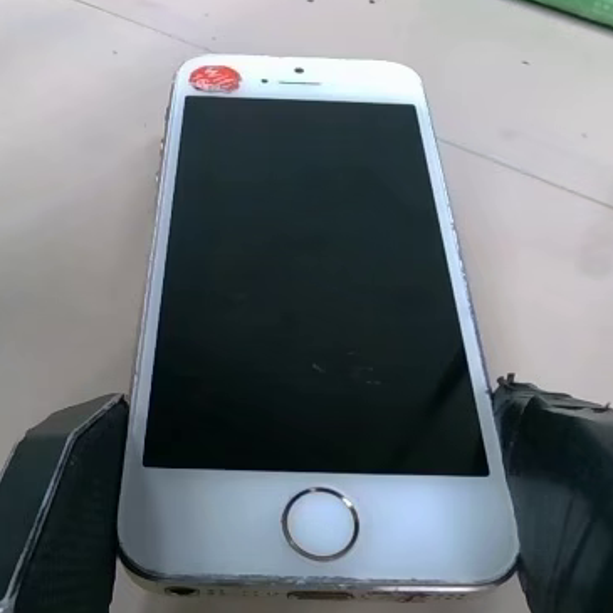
Side to side, the width of the white smartphone is about 56mm.
